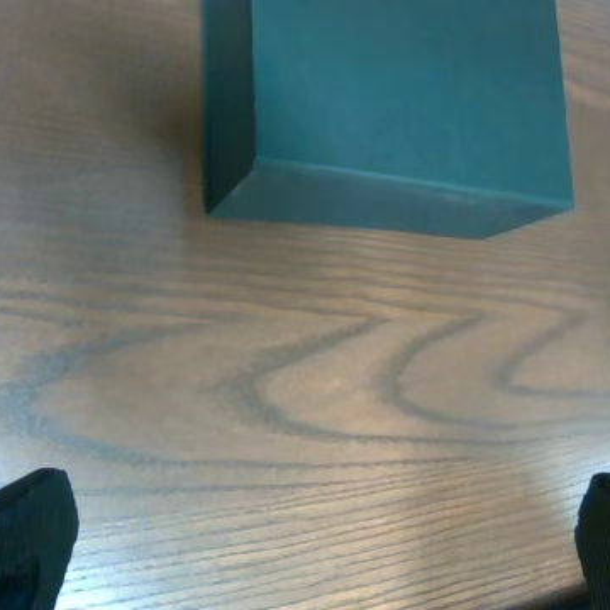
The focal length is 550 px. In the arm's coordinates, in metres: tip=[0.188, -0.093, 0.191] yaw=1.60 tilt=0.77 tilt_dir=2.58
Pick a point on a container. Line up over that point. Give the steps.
Container: pixel (388, 102)
Where the gripper would land: (126, 429)
Gap right in the picture: about 0.099 m
Gap up in the picture: about 0.159 m
Picture right, in the arm's axes = (cos(yaw), sin(yaw)) = (cos(1.60), sin(1.60)) = (-0.029, 1.000)
Picture up, in the arm's axes = (-sin(yaw), cos(yaw)) = (-1.000, -0.029)
Move = gap right * picture right + gap up * picture up = 0.099 * (-0.029, 1.000) + 0.159 * (-1.000, -0.029) = (-0.162, 0.094) m
New position = tip + move = (0.188, -0.093) + (-0.162, 0.094) = (0.026, 0.001) m
Length of the move = sqrt((-0.162)^2 + 0.094^2) = 0.187 m
Lined up before the move (within 0.02 m)? 0.187 >= 0.02, so no
